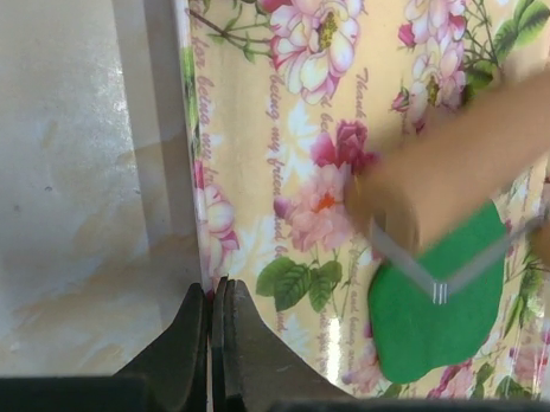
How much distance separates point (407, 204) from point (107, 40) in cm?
9.4

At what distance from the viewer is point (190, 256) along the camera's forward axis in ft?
0.481

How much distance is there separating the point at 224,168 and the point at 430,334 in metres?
0.135

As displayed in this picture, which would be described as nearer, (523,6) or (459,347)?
(523,6)

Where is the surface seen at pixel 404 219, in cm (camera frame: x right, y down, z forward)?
(3.8, 0.4, 15.7)

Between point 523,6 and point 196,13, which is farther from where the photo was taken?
point 523,6

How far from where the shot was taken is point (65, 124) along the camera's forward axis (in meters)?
0.115

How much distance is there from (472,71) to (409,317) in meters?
0.099

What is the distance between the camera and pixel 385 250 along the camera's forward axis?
166mm

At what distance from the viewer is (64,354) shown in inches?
5.09

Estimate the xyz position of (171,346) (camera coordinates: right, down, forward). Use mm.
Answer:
(-20, 27, 95)

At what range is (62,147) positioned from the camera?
4.54 inches

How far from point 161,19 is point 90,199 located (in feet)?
0.154

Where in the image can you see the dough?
[432, 310]

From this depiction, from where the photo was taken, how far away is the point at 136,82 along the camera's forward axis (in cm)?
12.3

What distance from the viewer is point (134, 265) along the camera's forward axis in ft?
0.445

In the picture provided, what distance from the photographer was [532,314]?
0.295 m

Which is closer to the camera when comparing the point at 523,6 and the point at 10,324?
the point at 10,324
